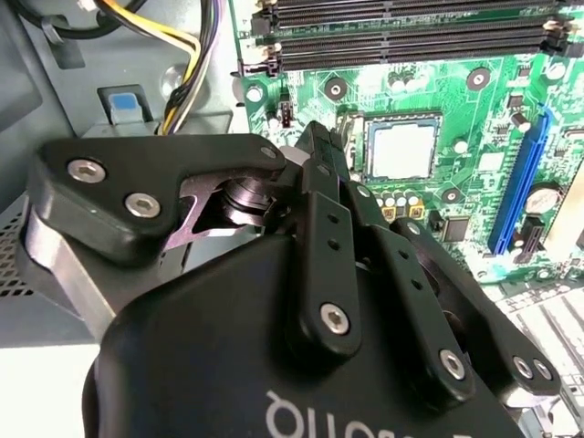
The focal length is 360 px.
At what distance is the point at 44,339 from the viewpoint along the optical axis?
96 mm

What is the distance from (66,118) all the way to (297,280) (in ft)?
0.664

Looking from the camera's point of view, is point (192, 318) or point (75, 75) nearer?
point (192, 318)

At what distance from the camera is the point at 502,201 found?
238 millimetres

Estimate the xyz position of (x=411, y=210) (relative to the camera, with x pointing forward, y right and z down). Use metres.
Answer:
(0.234, 0.079, -0.005)

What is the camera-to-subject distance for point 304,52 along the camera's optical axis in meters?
0.177

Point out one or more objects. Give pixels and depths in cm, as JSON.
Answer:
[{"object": "green motherboard", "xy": [474, 119], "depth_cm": 20.4}, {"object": "small flat square silvery-grey cpu", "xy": [401, 151], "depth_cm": 21.0}]

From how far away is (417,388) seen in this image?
72mm

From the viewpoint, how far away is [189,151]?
0.322 ft

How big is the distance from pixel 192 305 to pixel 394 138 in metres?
0.171

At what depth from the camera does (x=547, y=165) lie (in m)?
0.222

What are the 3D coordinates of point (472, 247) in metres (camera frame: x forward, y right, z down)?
(0.264, 0.134, 0.022)

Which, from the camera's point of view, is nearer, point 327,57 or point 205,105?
point 327,57

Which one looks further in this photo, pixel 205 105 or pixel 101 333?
pixel 205 105

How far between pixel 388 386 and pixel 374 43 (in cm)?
15.8

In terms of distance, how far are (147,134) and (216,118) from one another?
0.039m

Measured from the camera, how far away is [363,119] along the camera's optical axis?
0.203 m

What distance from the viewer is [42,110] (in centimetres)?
19.5
